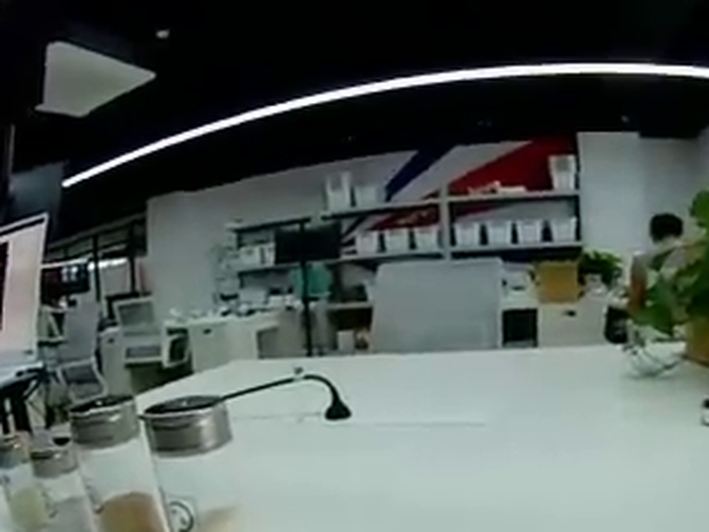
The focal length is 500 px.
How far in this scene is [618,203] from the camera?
4.831 metres

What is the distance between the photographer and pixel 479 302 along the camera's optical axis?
5.144 ft

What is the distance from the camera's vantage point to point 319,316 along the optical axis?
522.3cm

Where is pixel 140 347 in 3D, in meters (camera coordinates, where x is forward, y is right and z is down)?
(3.792, -1.789, 0.578)

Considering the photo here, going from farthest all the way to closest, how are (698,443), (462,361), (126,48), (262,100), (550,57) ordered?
(262,100) → (550,57) → (126,48) → (462,361) → (698,443)

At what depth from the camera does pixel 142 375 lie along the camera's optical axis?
12.426 feet

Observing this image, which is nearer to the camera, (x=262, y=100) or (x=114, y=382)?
(x=114, y=382)

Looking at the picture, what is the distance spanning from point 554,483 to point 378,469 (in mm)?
177

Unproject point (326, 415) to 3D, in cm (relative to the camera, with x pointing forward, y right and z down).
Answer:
(67.4, -4.3, 20.7)

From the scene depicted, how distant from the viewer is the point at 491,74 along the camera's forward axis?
3.618 metres

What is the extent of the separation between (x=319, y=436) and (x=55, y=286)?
5.420 m

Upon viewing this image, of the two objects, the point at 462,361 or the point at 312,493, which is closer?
the point at 312,493

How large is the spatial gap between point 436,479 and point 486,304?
1.185 metres

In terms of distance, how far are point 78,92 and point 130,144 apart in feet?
4.753

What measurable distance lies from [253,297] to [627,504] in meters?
5.500

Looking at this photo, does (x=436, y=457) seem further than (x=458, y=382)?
No

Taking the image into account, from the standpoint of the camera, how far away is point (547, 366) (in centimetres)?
89.8

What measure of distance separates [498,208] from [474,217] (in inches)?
11.00

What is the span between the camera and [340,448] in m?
0.541

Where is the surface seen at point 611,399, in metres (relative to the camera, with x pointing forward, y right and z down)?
(0.613, 0.361, 0.182)

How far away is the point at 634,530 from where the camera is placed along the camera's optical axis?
26.7 cm

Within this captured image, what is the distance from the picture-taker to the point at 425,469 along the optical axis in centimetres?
44.7

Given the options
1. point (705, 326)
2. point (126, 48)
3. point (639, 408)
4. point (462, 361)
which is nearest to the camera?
point (639, 408)
